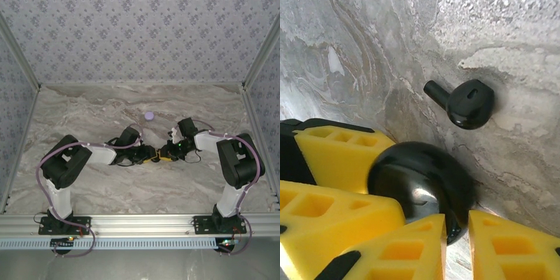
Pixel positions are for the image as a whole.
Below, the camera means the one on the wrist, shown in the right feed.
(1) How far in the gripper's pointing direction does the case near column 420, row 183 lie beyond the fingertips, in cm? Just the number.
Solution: 0.6
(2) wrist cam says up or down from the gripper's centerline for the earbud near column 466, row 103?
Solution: up
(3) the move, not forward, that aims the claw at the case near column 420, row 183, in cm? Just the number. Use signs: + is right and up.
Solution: (-1.4, 1.4)
